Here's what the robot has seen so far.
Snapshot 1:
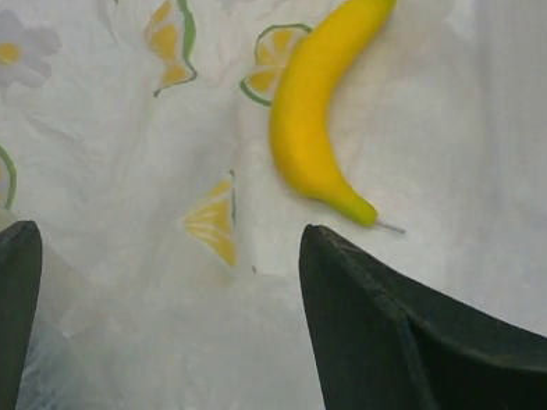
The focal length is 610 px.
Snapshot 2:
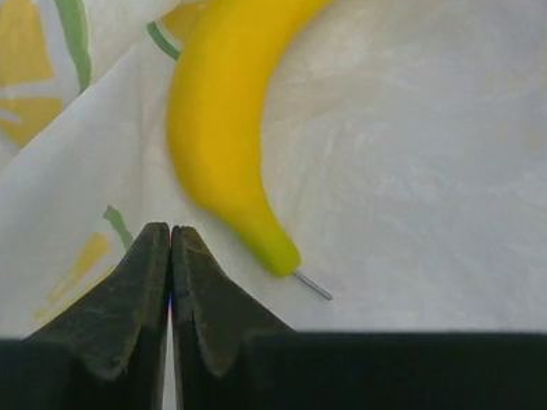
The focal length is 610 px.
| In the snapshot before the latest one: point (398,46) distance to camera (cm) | 41.4 |
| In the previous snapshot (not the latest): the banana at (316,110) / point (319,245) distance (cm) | 24.7 |
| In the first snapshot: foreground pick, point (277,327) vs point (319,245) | point (319,245) |
